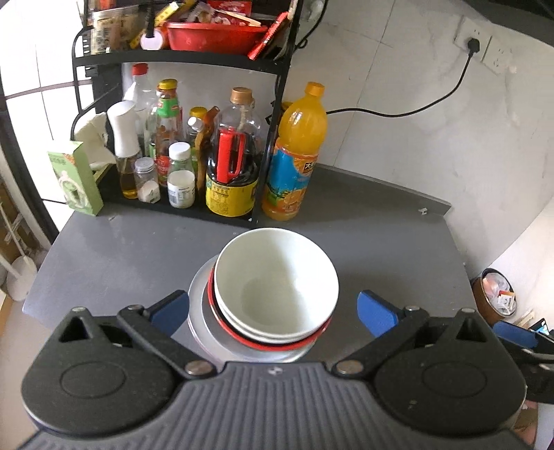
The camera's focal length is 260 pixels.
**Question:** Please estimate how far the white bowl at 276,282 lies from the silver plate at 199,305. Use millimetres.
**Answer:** About 118 mm, straight-line.

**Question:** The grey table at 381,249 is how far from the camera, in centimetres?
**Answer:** It's about 55.6 cm away.

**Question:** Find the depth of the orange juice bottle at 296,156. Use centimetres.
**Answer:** The orange juice bottle at 296,156 sits about 42.2 cm away.

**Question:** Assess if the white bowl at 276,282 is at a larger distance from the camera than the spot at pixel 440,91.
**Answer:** No

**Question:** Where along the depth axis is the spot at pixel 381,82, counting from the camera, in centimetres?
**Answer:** Estimated at 45.9 cm.

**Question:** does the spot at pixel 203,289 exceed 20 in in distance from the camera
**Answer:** No

